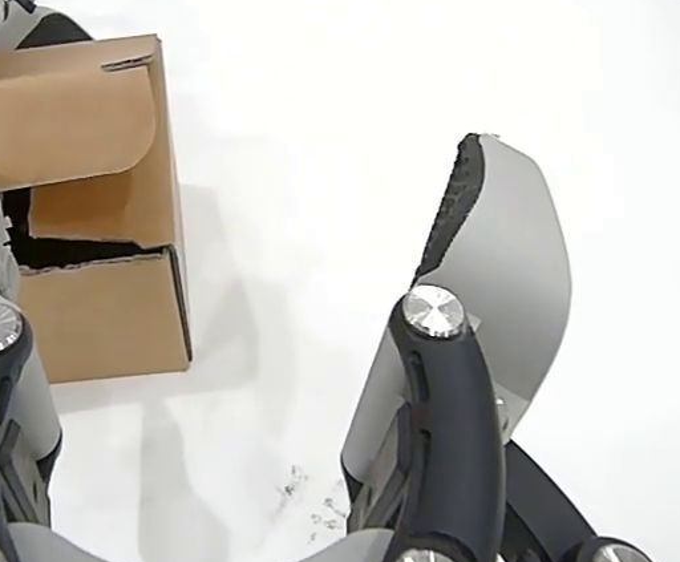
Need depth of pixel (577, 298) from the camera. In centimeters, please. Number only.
25.3

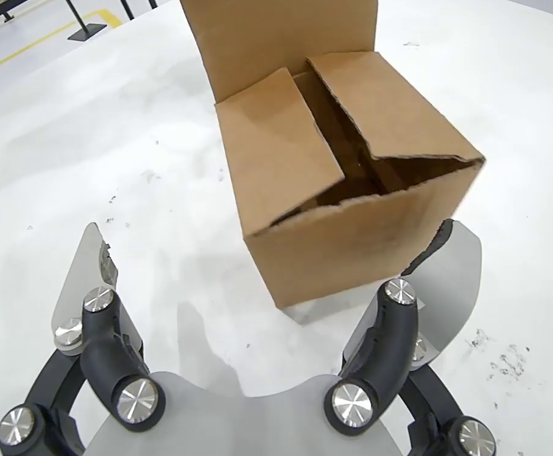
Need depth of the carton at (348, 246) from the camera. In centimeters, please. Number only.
12.1

